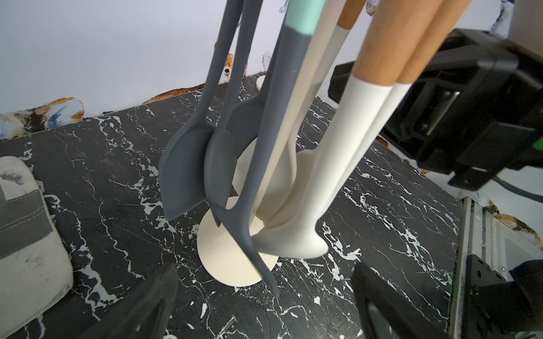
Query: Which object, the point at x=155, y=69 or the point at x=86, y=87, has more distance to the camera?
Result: the point at x=155, y=69
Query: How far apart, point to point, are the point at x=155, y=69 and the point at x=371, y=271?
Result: ~526 mm
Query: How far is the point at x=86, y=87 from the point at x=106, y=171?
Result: ~172 mm
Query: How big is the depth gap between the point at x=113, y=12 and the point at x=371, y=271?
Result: ~247 mm
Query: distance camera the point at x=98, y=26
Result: ~327 mm
